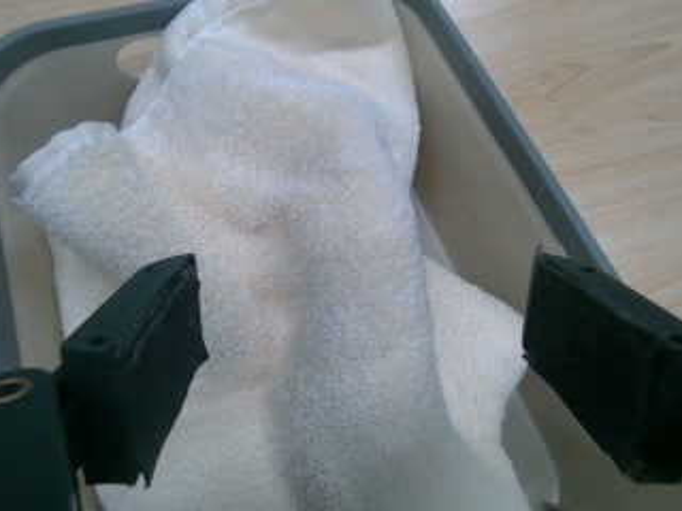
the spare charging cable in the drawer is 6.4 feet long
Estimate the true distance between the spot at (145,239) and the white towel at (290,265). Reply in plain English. It comes to 4.5 cm.
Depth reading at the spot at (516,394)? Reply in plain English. About 22.6 cm.
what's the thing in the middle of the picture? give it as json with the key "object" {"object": "towel"}
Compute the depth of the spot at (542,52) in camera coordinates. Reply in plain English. 31.9 cm from the camera.
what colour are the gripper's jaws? the gripper's jaws are black.
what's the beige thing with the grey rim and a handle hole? a plastic storage bin
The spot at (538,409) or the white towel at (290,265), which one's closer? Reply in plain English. Looks like the white towel at (290,265).
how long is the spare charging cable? 6.4 feet
